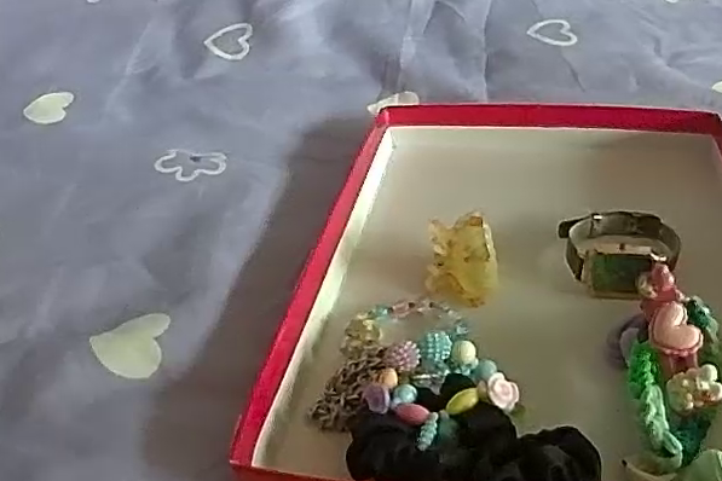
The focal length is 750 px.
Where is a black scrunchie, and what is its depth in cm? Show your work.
Location: (490, 453)
Opposite edges: (350, 439), (597, 451)
Size in the image = sqrt((597 - 350)**2 + (451 - 439)**2) = 247 px
Actual size ~ 8.4 cm
Distance from the camera = focal length * actual size / size in the image = 750 * 8.4 / 247 = 25.5 cm
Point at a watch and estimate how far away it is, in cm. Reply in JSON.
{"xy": [604, 262], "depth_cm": 31.6}
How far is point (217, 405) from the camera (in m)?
0.291
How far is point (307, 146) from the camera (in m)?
0.450
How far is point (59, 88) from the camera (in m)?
0.516
